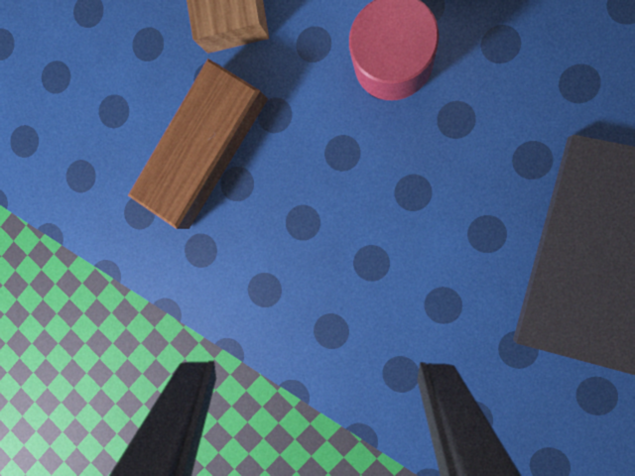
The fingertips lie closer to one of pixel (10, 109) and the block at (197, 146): the block at (197, 146).
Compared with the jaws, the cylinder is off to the right.
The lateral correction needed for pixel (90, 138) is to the left.
